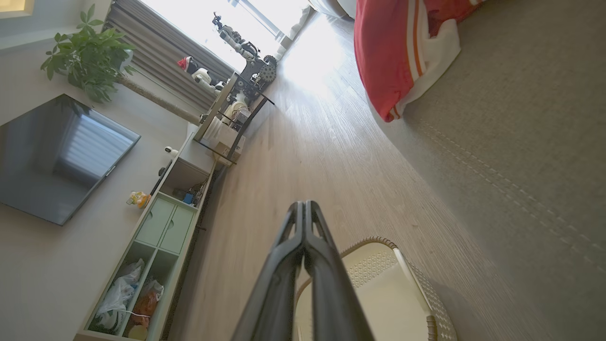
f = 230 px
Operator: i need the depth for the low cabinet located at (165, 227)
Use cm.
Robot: Looks like 166.4 centimetres.
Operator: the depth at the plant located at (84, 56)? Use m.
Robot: Roughly 2.692 metres.
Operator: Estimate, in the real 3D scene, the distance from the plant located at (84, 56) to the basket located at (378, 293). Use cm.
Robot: It's about 385.9 centimetres.
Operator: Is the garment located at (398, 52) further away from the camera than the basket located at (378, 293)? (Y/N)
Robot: N
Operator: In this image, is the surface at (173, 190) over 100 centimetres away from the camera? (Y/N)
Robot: Y
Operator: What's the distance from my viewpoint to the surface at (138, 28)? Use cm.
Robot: 321.5 centimetres from the camera.
